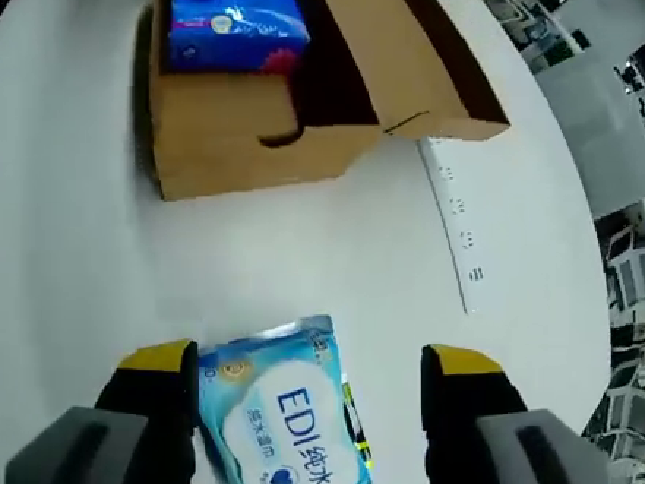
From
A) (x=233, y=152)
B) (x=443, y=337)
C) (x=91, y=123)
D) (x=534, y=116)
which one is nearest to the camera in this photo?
(x=233, y=152)

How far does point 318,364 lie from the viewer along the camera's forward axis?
0.173 metres

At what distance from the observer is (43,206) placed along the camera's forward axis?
17.3 cm

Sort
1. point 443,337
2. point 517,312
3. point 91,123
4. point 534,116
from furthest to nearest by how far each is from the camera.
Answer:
point 534,116 > point 517,312 > point 443,337 > point 91,123

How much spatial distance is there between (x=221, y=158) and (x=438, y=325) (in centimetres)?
25.8

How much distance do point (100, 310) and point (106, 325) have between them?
1.2 centimetres

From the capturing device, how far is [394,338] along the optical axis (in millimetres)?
274

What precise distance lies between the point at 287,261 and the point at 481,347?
255 millimetres

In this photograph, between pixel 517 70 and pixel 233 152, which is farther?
pixel 517 70

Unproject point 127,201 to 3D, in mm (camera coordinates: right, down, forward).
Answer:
(-152, -29, 207)

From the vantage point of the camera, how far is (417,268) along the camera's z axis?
30.1cm

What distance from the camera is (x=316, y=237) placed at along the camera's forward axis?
10.42 inches

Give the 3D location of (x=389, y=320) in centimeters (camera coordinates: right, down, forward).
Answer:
(6.3, 7.4, 27.6)

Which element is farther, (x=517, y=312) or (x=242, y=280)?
(x=517, y=312)

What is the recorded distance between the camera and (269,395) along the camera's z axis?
0.158 metres

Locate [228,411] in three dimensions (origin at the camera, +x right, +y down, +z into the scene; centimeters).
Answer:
(-5.0, 9.7, 14.9)

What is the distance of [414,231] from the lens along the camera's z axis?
1.017 ft

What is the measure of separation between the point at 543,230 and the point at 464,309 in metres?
0.265

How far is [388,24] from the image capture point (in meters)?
0.259

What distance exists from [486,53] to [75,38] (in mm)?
754

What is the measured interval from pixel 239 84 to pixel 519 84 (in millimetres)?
681

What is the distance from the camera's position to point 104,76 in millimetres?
212
